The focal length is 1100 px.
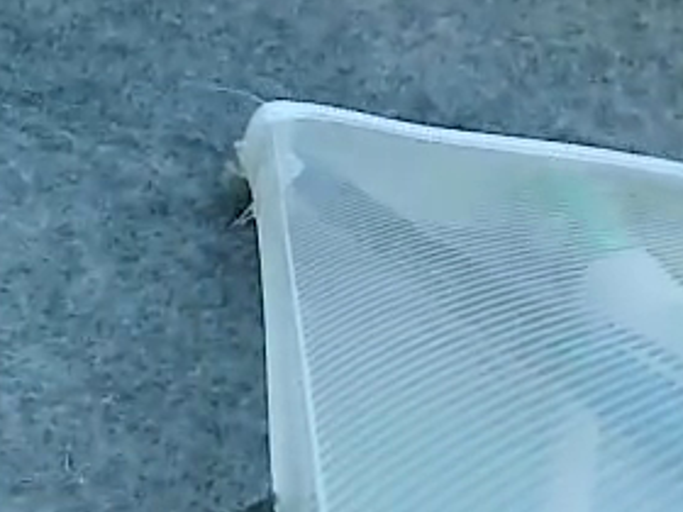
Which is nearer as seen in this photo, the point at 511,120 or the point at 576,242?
the point at 576,242

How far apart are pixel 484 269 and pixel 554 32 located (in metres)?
0.082

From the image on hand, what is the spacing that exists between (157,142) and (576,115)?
109 millimetres

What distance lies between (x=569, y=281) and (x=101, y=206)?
4.67 inches

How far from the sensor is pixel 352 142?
0.283 metres

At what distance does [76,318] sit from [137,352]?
1.8 cm

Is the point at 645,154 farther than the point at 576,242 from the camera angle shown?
Yes

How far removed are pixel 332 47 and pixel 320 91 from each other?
0.040 feet

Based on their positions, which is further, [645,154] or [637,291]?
[645,154]

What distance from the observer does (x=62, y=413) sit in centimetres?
27.3

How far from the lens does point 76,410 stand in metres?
0.273

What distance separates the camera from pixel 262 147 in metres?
0.281

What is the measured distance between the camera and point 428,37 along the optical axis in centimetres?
29.6

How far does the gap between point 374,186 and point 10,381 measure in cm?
10.3

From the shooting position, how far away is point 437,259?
0.248 m

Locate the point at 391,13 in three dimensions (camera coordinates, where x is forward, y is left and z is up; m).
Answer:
(0.296, -0.013, 0.063)

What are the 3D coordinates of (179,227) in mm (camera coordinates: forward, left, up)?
(283, 41, 7)

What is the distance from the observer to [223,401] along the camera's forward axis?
10.83 inches

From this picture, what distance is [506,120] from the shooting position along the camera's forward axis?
0.960 ft

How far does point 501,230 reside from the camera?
26.3 centimetres

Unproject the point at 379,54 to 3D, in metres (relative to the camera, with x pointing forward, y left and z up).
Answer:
(0.294, -0.010, 0.052)
